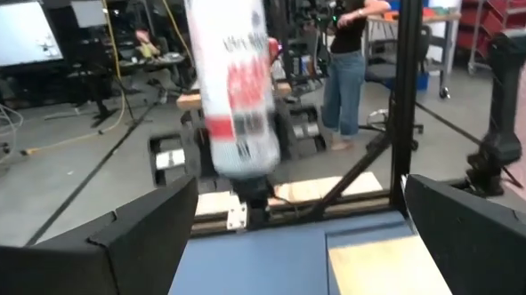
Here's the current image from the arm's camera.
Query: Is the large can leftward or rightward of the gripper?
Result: left
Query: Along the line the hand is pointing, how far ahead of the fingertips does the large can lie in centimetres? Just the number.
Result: 13.5
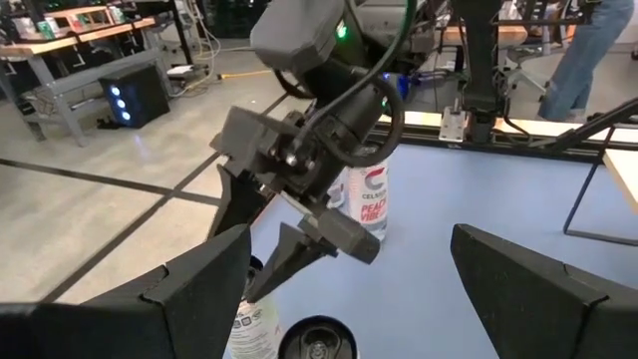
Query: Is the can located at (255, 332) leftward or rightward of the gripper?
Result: left
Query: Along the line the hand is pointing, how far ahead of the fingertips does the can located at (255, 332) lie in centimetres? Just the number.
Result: 15.2
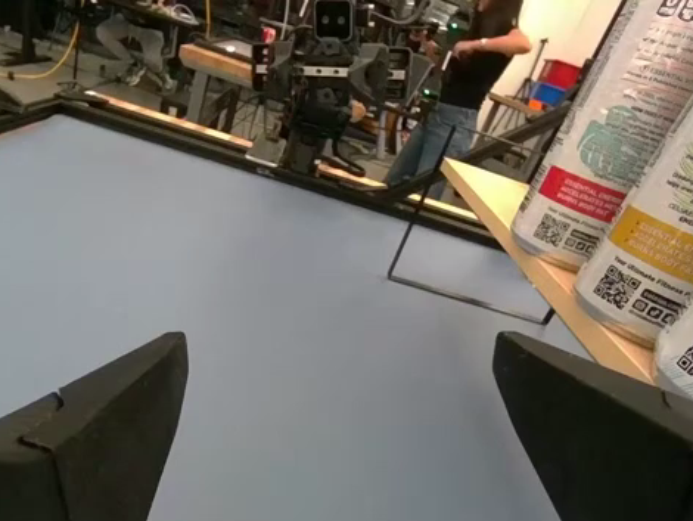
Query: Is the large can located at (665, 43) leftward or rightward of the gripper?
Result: right
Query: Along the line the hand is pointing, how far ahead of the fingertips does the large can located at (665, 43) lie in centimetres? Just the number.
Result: 15.0
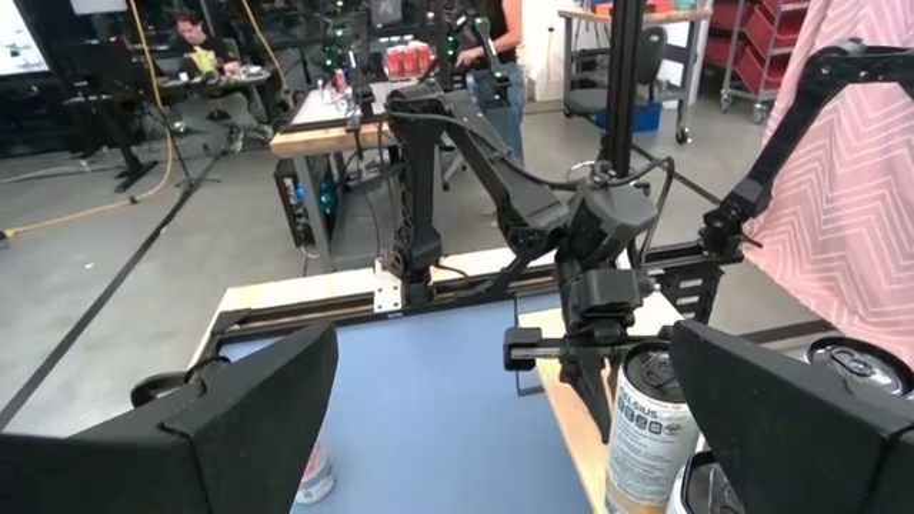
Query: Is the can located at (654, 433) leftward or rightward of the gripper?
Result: right
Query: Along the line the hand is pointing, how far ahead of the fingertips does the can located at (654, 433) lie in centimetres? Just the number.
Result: 13.0
